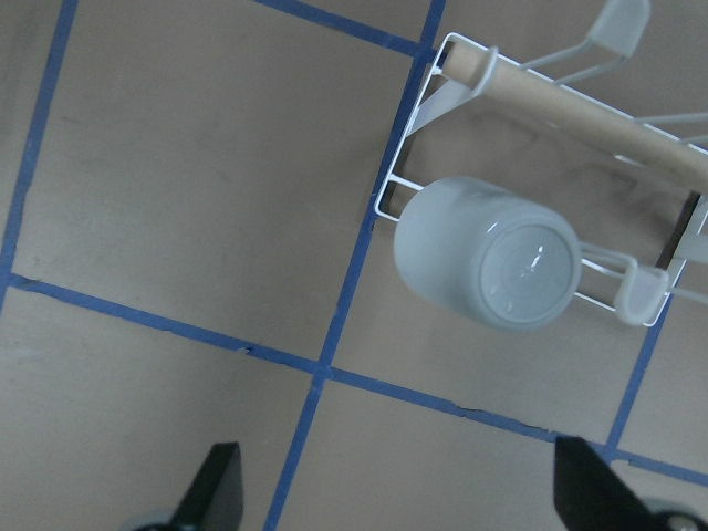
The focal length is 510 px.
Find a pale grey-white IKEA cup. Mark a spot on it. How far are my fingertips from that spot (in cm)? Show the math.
Where the fingertips would meet: at (395, 454), depth ≈ 16.0 cm
Pale grey-white IKEA cup: at (485, 253), depth ≈ 21.6 cm
Forward = object depth - fingertip depth = 21.6 - 16.0 = 5.6 cm
Right of the fingertips ≈ 4.2 cm
Down from the fingertips ≈ -6.4 cm
Total distance = sqrt(forward^2 + right^2 + down^2) = sqrt(5.6^2 + 4.2^2 + (-6.4)^2) = 9.5 cm
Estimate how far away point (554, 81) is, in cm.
35.9
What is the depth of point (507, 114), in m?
0.363
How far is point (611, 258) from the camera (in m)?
0.381
